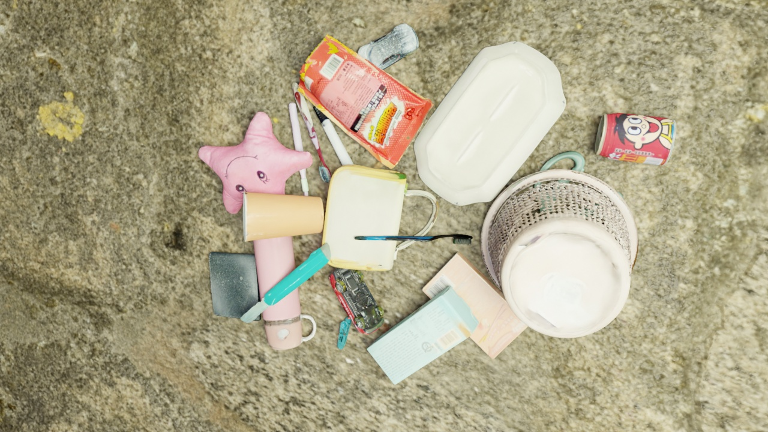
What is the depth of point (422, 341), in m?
0.846
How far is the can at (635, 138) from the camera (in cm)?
78.2
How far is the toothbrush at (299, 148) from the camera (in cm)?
93.1
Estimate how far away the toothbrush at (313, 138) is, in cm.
90.6
